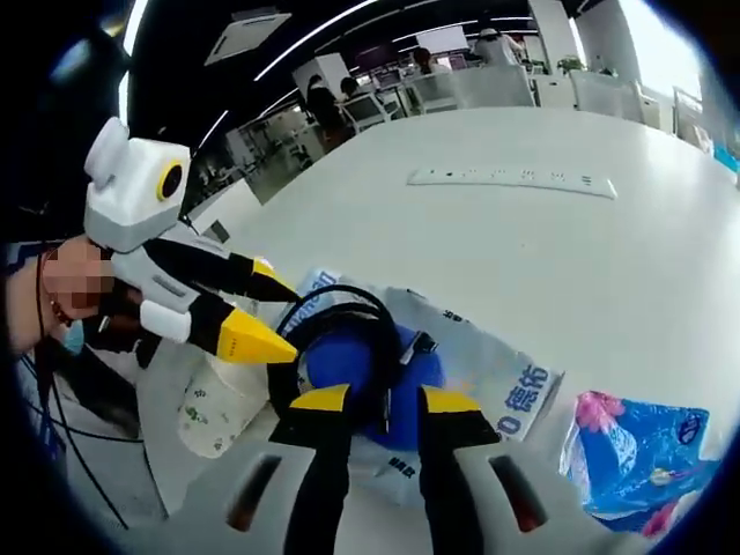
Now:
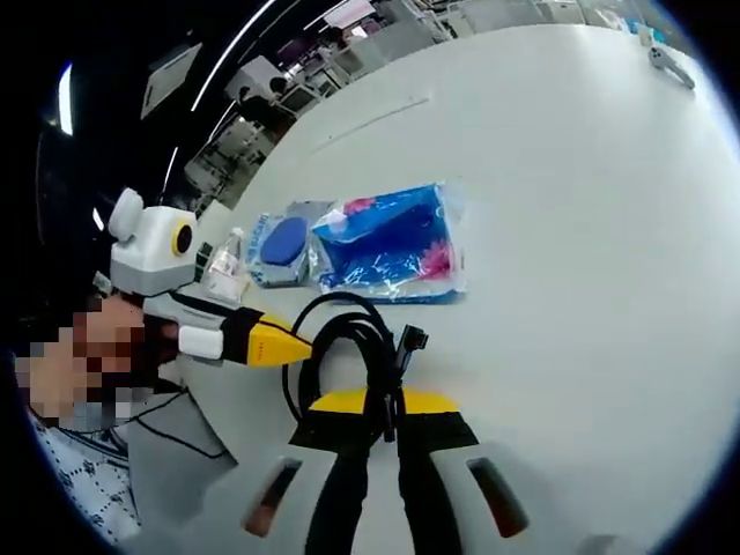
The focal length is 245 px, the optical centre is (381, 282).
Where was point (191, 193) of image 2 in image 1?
[223, 160]
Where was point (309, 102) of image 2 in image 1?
[373, 116]
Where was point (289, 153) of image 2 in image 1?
[363, 166]
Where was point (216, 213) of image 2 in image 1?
[240, 193]
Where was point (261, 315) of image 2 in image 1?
moved
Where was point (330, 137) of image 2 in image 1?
[447, 173]
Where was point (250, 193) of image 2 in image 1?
[291, 197]
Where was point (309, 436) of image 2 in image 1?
on the gripper
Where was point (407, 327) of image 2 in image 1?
moved
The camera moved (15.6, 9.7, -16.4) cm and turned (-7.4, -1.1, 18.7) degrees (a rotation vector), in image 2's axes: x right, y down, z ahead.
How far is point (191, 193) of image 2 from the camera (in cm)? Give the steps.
Same point in image 1: (223, 160)
Lens distortion: too large to triangulate
Depth: about 395.3 cm
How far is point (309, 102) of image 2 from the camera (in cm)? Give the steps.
Same point in image 1: (373, 116)
Lens distortion: too large to triangulate
Depth: about 219.9 cm
